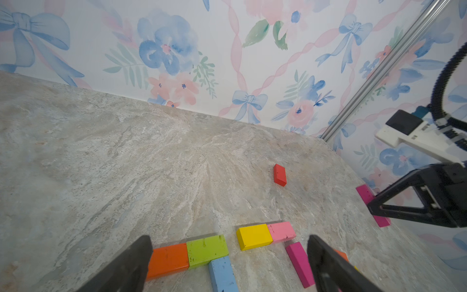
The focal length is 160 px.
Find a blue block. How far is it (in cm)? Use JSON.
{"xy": [222, 278], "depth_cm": 21.3}
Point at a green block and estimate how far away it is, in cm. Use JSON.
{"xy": [208, 248], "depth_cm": 23.1}
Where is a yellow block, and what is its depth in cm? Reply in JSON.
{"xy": [253, 236], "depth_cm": 27.2}
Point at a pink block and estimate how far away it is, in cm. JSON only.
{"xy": [363, 190], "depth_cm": 26.1}
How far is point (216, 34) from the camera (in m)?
0.439
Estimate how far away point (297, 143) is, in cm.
64.1
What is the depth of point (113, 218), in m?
0.228
